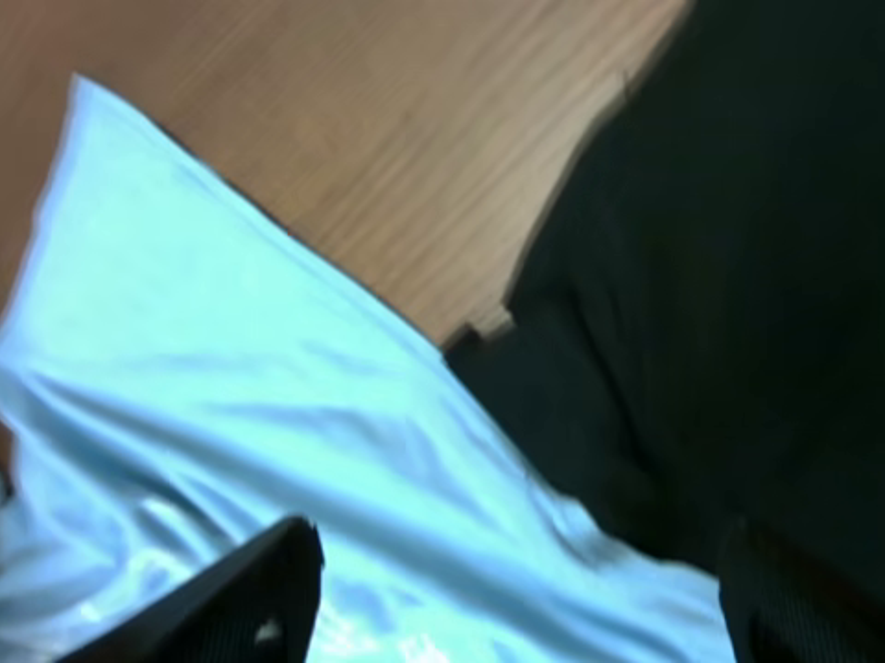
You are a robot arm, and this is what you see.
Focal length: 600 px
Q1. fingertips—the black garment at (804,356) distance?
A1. 0.218 metres

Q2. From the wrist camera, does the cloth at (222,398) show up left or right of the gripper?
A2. Left

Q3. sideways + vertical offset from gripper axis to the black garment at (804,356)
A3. Right 0.128 metres; down 0.051 metres

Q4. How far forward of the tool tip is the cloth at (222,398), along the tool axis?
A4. 0.236 metres

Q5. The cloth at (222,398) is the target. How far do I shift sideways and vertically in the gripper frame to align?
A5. Left 0.180 metres; down 0.116 metres

